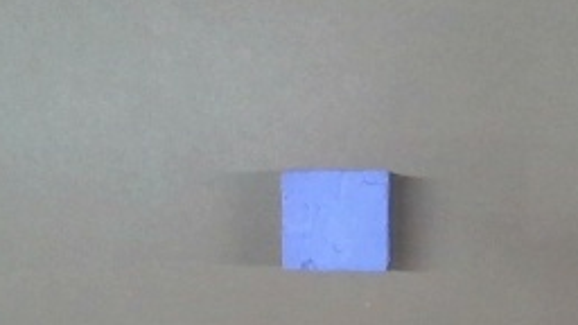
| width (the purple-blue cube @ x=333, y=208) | 2.4 inches. |
